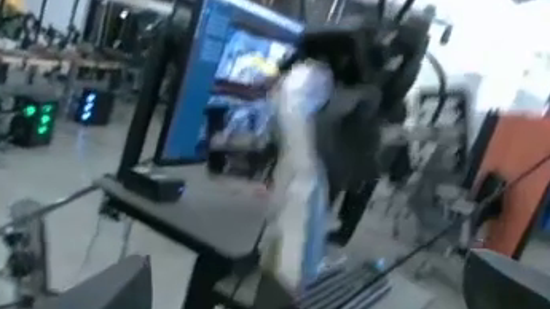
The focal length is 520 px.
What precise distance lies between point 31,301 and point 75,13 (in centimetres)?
452.1

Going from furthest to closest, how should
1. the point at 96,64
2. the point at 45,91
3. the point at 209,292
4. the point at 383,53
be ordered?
the point at 96,64, the point at 45,91, the point at 209,292, the point at 383,53

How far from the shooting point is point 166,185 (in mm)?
1276

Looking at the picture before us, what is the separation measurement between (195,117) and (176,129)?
7.2cm

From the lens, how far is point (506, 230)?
4346 millimetres

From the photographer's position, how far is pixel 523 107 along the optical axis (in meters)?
5.179

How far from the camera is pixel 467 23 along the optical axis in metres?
5.186

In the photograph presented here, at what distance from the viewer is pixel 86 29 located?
590.9 cm

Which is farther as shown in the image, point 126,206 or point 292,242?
point 126,206

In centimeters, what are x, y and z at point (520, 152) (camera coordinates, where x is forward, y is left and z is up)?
(464.6, -217.7, 1.6)

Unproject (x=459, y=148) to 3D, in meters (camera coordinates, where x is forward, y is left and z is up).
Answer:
(0.340, -0.120, 0.003)

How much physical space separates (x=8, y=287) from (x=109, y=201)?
1682 millimetres

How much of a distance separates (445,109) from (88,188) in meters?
4.411

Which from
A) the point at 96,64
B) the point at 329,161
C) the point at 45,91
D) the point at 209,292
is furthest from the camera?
the point at 96,64

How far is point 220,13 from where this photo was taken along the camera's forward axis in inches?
46.03

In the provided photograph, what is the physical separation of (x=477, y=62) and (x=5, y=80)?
467.0 centimetres

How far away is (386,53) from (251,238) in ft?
2.856

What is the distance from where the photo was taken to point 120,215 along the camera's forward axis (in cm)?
131.2

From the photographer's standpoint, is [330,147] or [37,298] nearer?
[330,147]

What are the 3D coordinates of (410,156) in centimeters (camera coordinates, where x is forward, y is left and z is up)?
(35.5, -9.2, -0.2)

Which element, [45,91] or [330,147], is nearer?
[330,147]

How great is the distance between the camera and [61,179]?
4441 mm

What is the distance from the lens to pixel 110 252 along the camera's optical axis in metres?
3.302
